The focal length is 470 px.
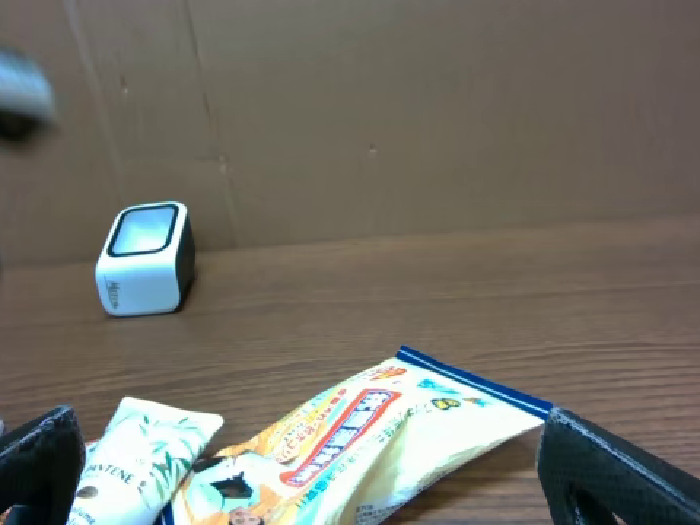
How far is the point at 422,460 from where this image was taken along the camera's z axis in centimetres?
26.6

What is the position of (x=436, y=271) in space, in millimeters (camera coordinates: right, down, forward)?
(95, 11, 535)

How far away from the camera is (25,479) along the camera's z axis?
72 mm

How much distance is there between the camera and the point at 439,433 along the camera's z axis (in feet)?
0.913

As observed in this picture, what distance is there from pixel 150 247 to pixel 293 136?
21.9cm

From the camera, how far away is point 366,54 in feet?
1.776

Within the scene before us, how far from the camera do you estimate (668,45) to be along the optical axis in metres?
0.539

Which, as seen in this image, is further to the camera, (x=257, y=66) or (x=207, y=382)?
(x=257, y=66)

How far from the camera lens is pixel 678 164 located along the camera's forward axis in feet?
1.959

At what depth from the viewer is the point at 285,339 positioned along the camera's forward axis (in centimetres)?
44.0

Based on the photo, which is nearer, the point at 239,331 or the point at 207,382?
the point at 207,382

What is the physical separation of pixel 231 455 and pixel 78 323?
1.022 ft

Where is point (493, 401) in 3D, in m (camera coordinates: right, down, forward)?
(0.089, 0.088, 0.306)

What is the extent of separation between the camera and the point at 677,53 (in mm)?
543

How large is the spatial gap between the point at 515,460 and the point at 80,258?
24.56 inches

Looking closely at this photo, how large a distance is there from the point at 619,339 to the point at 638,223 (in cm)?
25.8

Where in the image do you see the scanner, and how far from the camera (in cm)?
(146, 258), 48.4 cm

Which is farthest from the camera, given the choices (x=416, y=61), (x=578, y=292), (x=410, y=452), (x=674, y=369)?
(x=416, y=61)
